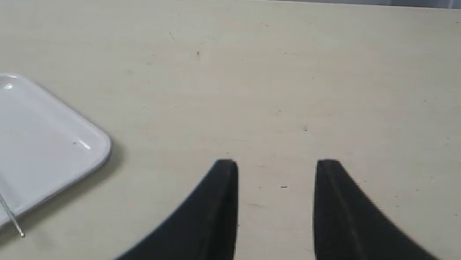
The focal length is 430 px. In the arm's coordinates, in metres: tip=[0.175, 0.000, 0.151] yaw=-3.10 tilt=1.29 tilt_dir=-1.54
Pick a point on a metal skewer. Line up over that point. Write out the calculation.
Metal skewer: at (14, 223)
Where the gripper would land: below the picture
Gap right in the picture: about -0.179 m
Gap up in the picture: about 0.111 m
Picture right, in the arm's axes = (cos(yaw), sin(yaw)) = (cos(-3.10), sin(-3.10)) = (-0.999, -0.042)
Picture up, in the arm's axes = (-sin(yaw), cos(yaw)) = (0.042, -0.999)
Move = gap right * picture right + gap up * picture up = -0.179 * (-0.999, -0.042) + 0.111 * (0.042, -0.999) = (0.183, -0.103) m
Target = tip + move = (0.175, 0.000) + (0.183, -0.103) = (0.358, -0.103) m
Length of the move = sqrt(0.183^2 + (-0.103)^2) = 0.210 m
Lined up already (within 0.02 m)? 0.210 >= 0.02, so no
